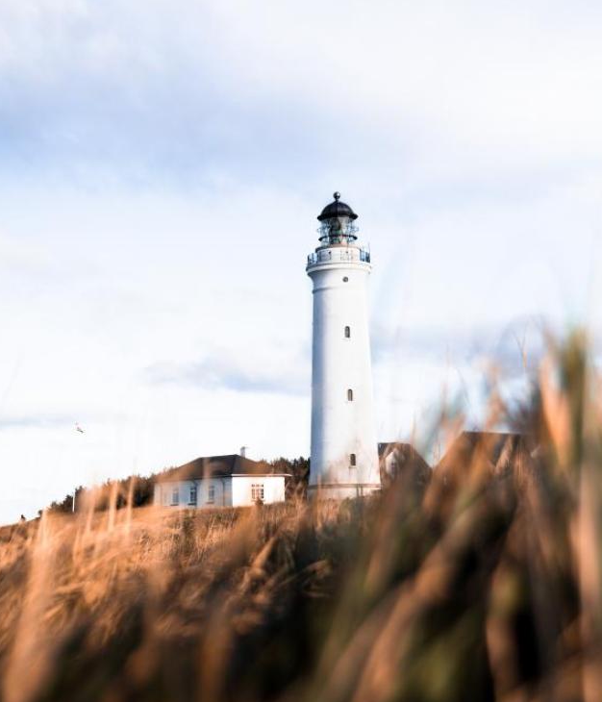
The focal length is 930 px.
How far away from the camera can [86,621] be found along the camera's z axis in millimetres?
2776

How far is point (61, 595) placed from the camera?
336 centimetres

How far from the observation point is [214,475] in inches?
1678

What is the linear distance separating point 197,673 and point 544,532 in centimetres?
86

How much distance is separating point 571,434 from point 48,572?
194cm

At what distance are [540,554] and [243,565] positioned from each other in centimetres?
144

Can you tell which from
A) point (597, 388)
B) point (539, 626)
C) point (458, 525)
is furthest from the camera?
point (597, 388)

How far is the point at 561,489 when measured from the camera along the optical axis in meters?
2.34

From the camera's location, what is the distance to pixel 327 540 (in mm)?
3398

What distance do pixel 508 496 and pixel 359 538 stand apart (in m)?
0.51

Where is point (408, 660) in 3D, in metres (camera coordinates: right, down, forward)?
(0.23, 0.66, 1.98)

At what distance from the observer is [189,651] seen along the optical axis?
7.62 ft

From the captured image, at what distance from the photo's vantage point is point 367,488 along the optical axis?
12.8 feet

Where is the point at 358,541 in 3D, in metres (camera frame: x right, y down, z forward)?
(0.18, 0.59, 2.90)

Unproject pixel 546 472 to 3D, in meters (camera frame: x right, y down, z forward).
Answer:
(0.64, 0.32, 2.43)

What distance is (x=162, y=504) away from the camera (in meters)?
4.64

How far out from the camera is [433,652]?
1.96 meters

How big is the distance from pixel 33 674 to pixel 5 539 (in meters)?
5.02

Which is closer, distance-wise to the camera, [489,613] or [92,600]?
[489,613]

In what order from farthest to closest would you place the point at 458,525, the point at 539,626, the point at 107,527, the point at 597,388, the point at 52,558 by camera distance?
1. the point at 107,527
2. the point at 52,558
3. the point at 597,388
4. the point at 458,525
5. the point at 539,626

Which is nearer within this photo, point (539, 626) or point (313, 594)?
point (539, 626)

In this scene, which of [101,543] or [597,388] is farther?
[101,543]

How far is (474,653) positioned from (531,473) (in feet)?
3.12
